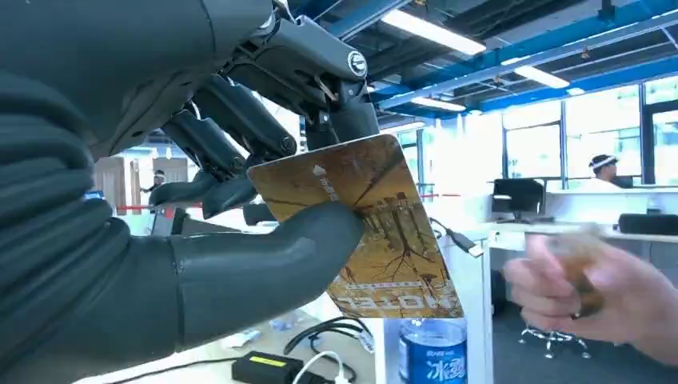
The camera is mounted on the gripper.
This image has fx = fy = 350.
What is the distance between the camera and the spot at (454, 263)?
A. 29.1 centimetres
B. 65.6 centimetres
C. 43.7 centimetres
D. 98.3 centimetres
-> C
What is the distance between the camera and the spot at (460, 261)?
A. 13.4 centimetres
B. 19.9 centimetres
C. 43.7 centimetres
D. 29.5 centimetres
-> C
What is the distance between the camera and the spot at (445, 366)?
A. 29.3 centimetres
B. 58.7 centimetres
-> A
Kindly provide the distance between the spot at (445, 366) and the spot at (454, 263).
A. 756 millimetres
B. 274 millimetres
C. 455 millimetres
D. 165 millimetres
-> D
